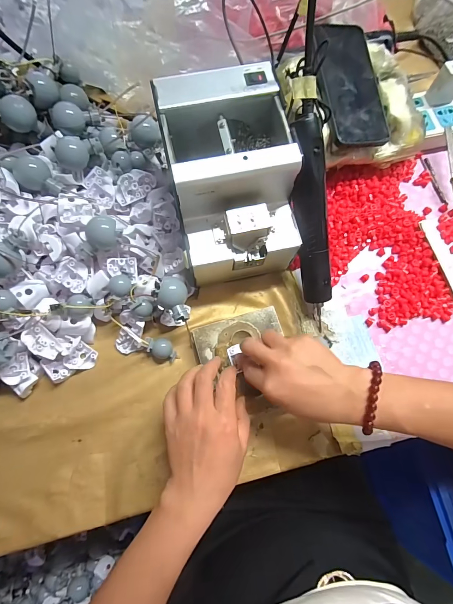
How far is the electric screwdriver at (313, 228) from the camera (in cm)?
35.4
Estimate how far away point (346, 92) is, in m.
0.41
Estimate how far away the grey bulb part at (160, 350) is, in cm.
38.1
